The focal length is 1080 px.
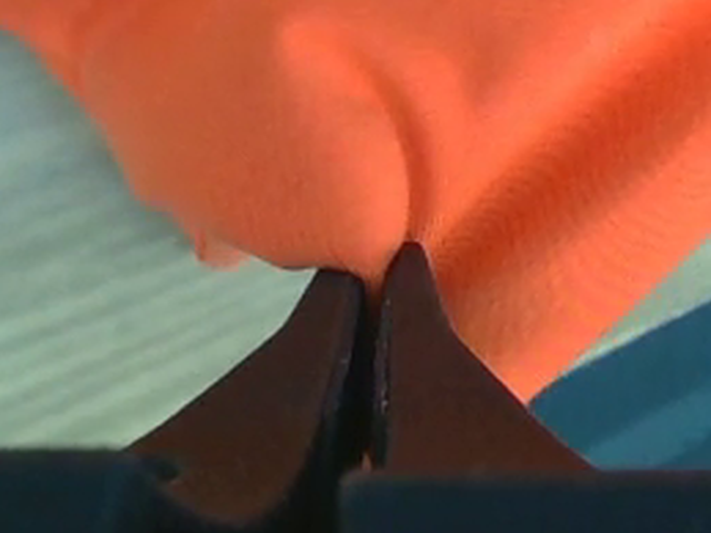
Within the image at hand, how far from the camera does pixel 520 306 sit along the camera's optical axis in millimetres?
153

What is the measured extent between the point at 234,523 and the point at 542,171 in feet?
0.375

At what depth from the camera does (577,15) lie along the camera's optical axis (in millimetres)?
147

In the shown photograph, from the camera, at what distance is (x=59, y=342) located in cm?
28.1

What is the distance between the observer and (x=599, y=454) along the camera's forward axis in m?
0.410

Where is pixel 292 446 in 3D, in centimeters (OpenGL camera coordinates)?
(-0.4, -1.3, -8.1)

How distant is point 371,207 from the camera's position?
0.140 m

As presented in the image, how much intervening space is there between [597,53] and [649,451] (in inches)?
12.01

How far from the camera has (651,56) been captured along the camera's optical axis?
152mm

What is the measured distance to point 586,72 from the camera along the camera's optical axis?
0.489 feet

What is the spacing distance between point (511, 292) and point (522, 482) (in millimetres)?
120

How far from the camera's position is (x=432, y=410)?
88 mm

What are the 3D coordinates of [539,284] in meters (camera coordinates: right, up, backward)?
(0.026, -0.002, -0.153)

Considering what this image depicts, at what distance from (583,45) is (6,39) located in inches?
5.69

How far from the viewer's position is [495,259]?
0.153 meters

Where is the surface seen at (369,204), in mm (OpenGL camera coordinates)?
(2, 8, -140)
